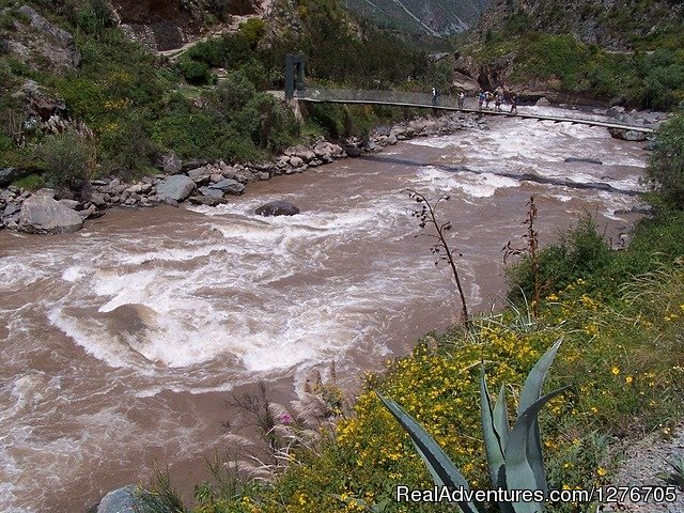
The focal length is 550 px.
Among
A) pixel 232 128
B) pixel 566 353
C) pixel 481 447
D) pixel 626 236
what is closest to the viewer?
pixel 481 447

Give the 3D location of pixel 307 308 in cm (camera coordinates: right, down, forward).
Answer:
(-62, 93, 980)

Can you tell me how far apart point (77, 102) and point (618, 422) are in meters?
18.7

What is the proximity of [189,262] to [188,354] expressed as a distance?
3.74 m

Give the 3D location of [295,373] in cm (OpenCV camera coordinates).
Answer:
(-67, 169, 788)

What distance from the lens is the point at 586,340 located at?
524 centimetres

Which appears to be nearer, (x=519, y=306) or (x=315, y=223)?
(x=519, y=306)

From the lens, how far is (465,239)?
13.5 meters

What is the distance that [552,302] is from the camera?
6.61 metres

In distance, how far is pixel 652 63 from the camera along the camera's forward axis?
38375 mm

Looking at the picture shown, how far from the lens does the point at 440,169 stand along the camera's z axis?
20.7 meters

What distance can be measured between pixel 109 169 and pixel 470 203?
35.9ft

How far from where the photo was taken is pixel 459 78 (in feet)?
171

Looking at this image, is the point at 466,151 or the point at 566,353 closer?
the point at 566,353

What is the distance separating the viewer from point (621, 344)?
4.80m

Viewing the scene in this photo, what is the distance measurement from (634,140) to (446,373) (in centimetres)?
2731

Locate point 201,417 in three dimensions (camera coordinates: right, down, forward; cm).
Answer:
(-180, 206, 698)

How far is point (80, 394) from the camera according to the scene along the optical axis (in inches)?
290

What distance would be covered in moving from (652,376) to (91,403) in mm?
6509

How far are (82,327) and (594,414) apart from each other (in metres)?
7.87

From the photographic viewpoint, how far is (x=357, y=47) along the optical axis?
34062 millimetres

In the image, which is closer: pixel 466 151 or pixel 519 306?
pixel 519 306

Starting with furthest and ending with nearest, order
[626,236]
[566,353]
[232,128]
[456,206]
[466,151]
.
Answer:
[466,151], [232,128], [456,206], [626,236], [566,353]
